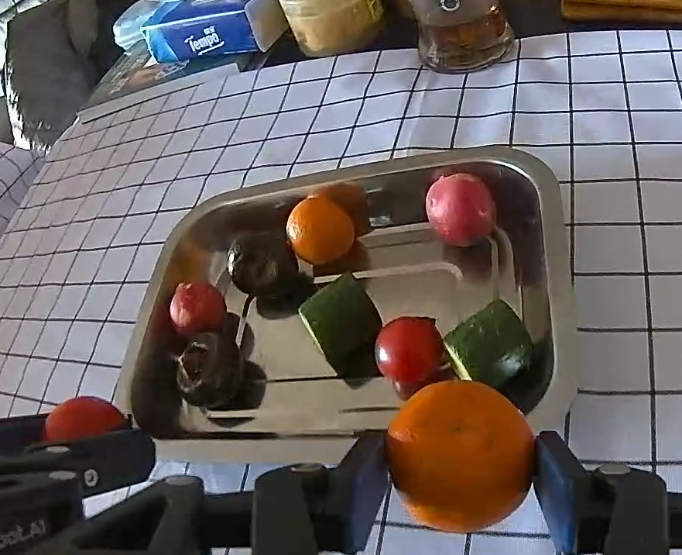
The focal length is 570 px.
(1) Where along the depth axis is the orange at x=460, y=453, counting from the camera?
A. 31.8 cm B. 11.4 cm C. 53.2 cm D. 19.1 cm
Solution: B.
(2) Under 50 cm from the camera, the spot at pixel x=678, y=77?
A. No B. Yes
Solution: B.
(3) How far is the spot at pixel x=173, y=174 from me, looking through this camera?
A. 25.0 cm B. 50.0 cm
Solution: B.
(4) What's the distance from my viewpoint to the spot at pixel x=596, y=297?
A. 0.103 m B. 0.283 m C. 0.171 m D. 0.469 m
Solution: B.
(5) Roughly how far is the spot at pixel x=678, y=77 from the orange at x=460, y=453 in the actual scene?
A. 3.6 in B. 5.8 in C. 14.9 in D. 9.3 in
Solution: C.
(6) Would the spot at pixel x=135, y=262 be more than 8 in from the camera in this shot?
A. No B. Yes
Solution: B.
